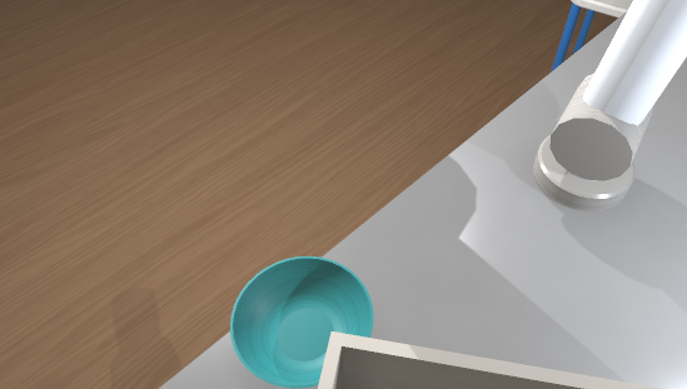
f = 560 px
1. Farther one, the spot at pixel (621,252) or the spot at pixel (339,374)?
Options: the spot at pixel (621,252) | the spot at pixel (339,374)
the spot at pixel (621,252)
2. Tell me if the bowl at (297,318) is farther away than the spot at pixel (472,369).
Options: No | Yes
Yes
3. For this image, determine the depth of the spot at pixel (446,333).
Options: 3.0 inches | 25.6 inches | 6.1 inches | 12.5 inches
25.6 inches
4. Which is farther out, the spot at pixel (202,307) or the spot at pixel (487,18)?
Options: the spot at pixel (202,307) | the spot at pixel (487,18)
the spot at pixel (487,18)
5. what is distance of the spot at pixel (391,355) to the camera
Options: 27.7 inches | 11.9 inches | 18.1 inches | 42.2 inches
18.1 inches
